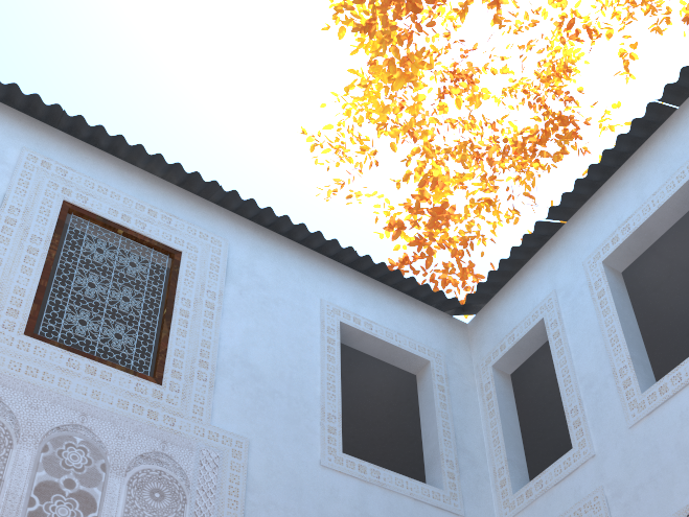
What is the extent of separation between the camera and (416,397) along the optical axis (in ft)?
21.5

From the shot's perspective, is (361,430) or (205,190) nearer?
(205,190)

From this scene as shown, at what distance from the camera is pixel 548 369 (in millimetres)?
6394

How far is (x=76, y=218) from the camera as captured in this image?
477 cm

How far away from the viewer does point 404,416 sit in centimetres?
670

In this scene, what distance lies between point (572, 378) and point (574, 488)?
646 millimetres

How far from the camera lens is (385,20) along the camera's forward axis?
901 centimetres

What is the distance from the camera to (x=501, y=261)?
5.76m

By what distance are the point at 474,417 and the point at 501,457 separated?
0.39 meters

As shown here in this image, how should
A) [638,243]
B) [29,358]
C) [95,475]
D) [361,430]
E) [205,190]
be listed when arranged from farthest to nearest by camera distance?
1. [361,430]
2. [205,190]
3. [638,243]
4. [29,358]
5. [95,475]

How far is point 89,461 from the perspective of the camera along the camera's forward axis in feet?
12.3

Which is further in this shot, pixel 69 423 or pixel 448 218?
pixel 448 218

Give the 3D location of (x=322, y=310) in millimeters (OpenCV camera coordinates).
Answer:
(-126, 301, 5318)

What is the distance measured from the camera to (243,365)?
4.65 metres

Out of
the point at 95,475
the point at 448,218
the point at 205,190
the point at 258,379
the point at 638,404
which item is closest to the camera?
the point at 95,475

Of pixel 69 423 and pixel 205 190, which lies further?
pixel 205 190

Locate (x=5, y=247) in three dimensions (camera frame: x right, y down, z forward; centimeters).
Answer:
(-156, -5, 433)

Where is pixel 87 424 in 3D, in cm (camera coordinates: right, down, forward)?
(-110, 70, 386)

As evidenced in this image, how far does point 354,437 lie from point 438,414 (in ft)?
5.64

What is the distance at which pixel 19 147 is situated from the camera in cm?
488

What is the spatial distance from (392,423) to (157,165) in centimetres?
264

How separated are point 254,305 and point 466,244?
5545 mm

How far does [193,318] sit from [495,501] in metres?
1.94
